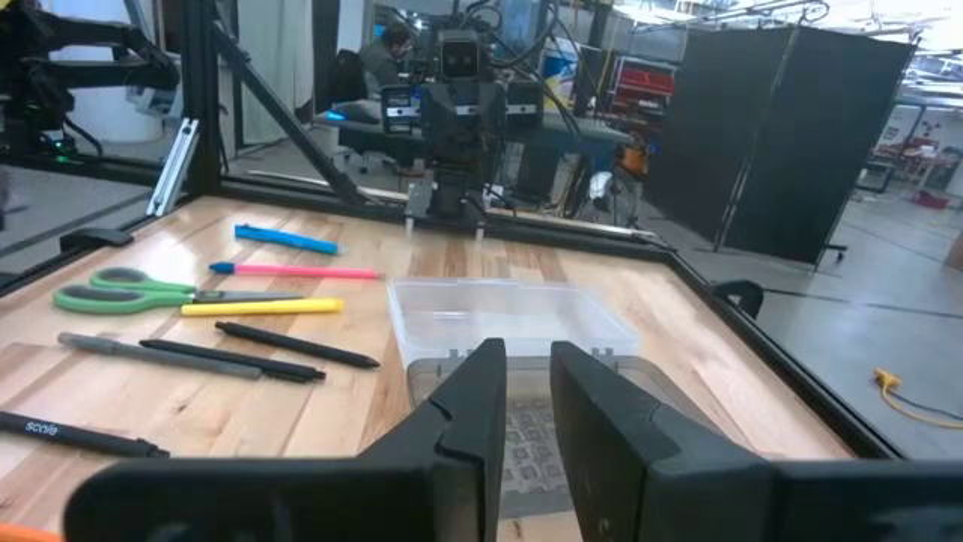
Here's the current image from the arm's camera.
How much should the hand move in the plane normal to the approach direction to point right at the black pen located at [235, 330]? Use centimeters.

Left: 21.9 cm / down: 13.2 cm.

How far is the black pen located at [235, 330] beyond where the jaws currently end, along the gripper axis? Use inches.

10.6 in.

